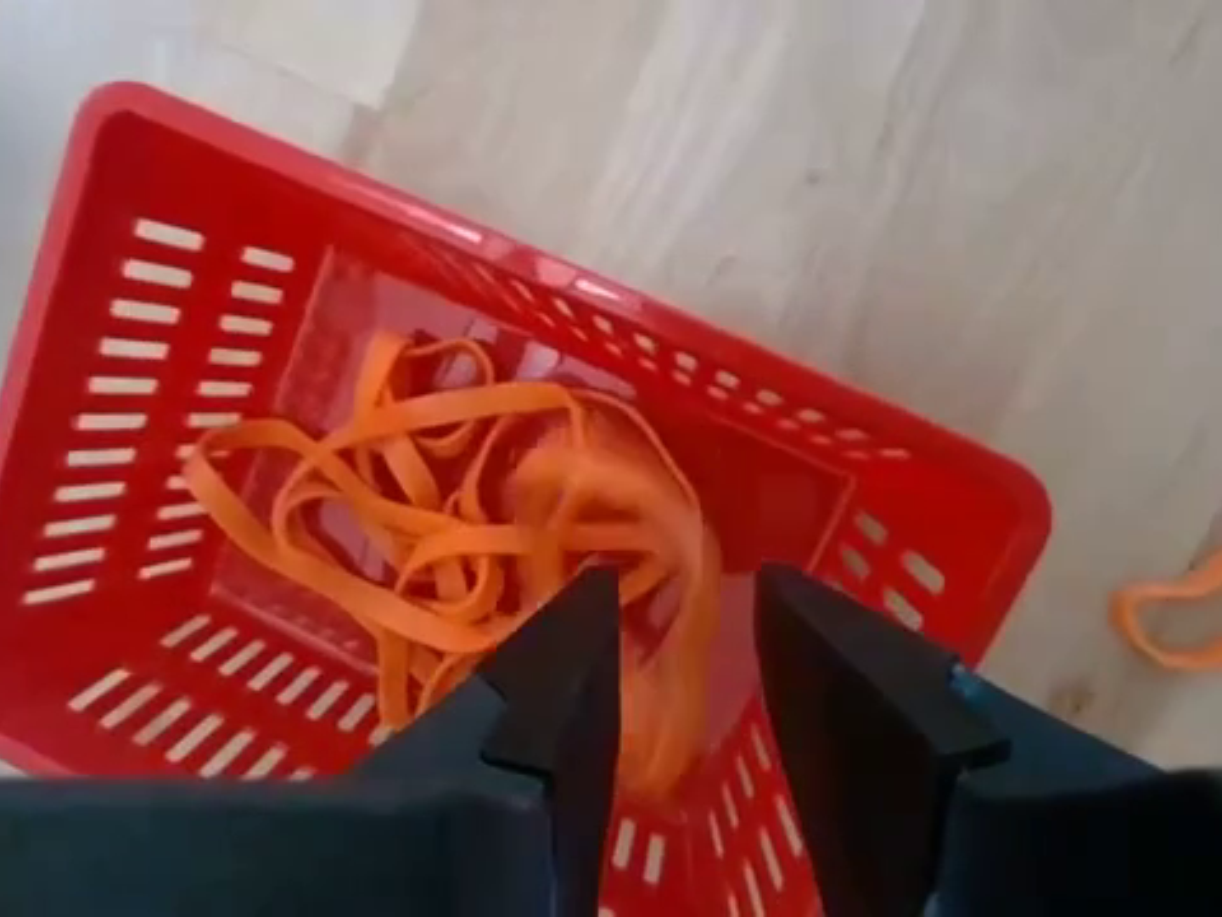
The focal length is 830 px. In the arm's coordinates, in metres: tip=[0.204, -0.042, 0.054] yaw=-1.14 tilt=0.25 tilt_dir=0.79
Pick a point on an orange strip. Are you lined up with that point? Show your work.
Orange strip: at (602, 497)
Where the gripper would land: (681, 528)
Error right in the picture ≈ -0.016 m
Error up in the picture ≈ 0.006 m
Picture right, in the arm's axes = (cos(yaw), sin(yaw)) = (cos(-1.14), sin(-1.14)) = (0.418, -0.909)
Picture up, in the arm's axes = (-sin(yaw), cos(yaw)) = (0.909, 0.418)
Move = error right × picture right + error up × picture up = -0.016 × (0.418, -0.909) + 0.006 × (0.909, 0.418) = (-0.001, 0.017) m
Goal = tip + move = (0.204, -0.042) + (-0.001, 0.017) = (0.203, -0.025) m
Distance to move = √((-0.001)² + 0.017²) = 0.017 m
Lined up (within 0.02 m)? 0.017 < 0.02, so yes
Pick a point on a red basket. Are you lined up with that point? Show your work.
Red basket: at (131, 661)
Where the gripper would land: (681, 528)
Error right in the picture ≈ -0.110 m
Error up in the picture ≈ -0.026 m
Picture right, in the arm's axes = (cos(yaw), sin(yaw)) = (cos(-1.14), sin(-1.14)) = (0.418, -0.909)
Picture up, in the arm's axes = (-sin(yaw), cos(yaw)) = (0.909, 0.418)
Move = error right × picture right + error up × picture up = -0.110 × (0.418, -0.909) + (-0.026) × (0.909, 0.418) = (-0.070, 0.089) m
Goal = tip + move = (0.204, -0.042) + (-0.070, 0.089) = (0.134, 0.047) m
Distance to move = √((-0.070)² + 0.089²) = 0.113 m
Lined up (within 0.02 m)? 0.113 ≥ 0.02, so no
